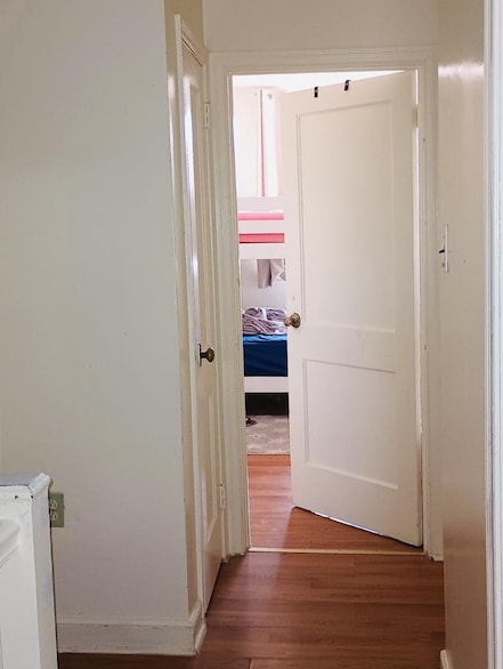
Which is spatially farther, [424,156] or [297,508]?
[297,508]

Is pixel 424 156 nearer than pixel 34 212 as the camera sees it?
No

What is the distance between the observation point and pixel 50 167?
253cm

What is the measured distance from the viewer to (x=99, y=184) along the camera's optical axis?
252 centimetres

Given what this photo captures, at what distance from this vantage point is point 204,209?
3.08 metres

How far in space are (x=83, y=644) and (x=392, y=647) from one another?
3.37ft

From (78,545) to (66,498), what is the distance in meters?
0.16

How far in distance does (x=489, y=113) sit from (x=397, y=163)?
6.42 ft

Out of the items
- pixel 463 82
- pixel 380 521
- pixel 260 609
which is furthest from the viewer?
pixel 380 521

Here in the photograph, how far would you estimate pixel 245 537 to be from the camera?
3.45 m

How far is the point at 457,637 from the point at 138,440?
1.15 m

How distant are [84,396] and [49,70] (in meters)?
1.04

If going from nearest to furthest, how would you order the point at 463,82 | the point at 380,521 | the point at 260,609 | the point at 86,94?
the point at 463,82 → the point at 86,94 → the point at 260,609 → the point at 380,521

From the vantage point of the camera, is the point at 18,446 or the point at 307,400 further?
the point at 307,400

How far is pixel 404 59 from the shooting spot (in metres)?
3.11

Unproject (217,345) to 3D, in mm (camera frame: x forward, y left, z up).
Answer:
(3288, 140, -44)

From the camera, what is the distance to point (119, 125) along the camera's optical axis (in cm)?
248

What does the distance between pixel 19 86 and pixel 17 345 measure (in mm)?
821

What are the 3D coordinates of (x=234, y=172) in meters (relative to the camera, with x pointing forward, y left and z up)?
(3.27, 0.07, 0.67)

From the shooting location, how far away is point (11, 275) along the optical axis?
8.49 feet

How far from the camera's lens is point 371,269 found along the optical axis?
3.46m

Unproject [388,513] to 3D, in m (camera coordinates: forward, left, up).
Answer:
(3.53, -0.61, -0.79)

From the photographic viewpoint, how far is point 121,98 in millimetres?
2467
